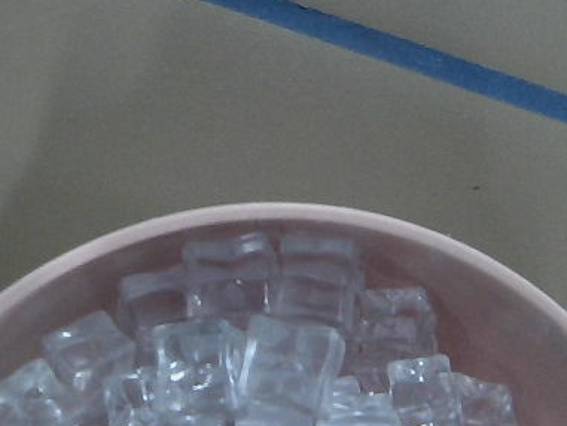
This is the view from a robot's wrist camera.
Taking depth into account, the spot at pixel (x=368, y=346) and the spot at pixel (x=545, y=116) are 12 centimetres apart.
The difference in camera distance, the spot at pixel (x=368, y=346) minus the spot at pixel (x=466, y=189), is -5 centimetres.
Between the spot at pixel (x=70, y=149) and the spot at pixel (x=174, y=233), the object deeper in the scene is the spot at pixel (x=70, y=149).
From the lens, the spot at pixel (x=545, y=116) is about 26 centimetres away.
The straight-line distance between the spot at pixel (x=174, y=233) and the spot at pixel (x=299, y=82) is 11 centimetres.
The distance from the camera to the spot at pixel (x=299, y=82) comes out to 25 centimetres.
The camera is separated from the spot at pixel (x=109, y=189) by 24 centimetres.
